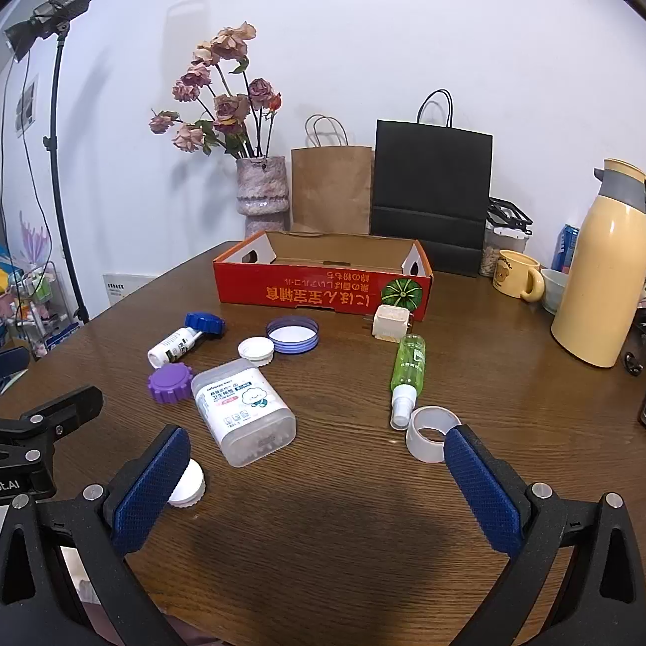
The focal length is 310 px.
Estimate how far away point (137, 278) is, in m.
1.07
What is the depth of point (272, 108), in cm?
45.4
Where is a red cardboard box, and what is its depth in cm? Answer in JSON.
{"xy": [340, 272], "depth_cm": 41.2}
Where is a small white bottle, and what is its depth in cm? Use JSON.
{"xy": [183, 339], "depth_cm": 34.5}
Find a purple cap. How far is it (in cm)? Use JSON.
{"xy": [169, 384], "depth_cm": 28.3}
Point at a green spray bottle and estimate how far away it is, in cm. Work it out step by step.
Position in the image: (409, 364)
Opposite edges: (391, 379), (422, 385)
Span in pixels = √((422 - 391)² + (385 - 379)²) = 32 px
Real span ≈ 3.0 cm
Depth = focal length · real span / span in pixels = 310 · 3.0 / 32 = 29.1 cm
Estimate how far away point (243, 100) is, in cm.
48.2
